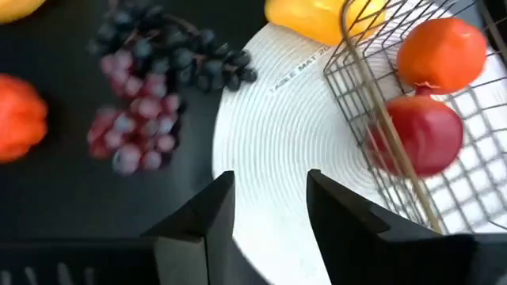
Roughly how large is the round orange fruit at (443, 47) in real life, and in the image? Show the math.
Real size: about 6.0 cm
Opposite edges: (434, 85), (452, 17)
Size in pixels = sqrt((452 - 434)^2 + (85 - 17)^2) = 70 px
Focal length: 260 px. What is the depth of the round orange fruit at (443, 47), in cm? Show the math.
Depth = focal length * real size / size in pixels = 260 * 6.0 / 70 = 22.3 cm
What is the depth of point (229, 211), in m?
0.09
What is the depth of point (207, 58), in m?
0.25
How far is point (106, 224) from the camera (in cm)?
26.6
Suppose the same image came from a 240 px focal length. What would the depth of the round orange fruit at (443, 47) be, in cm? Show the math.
Depth = focal length * real size / size in pixels = 240 * 6.0 / 70 = 20.6 cm
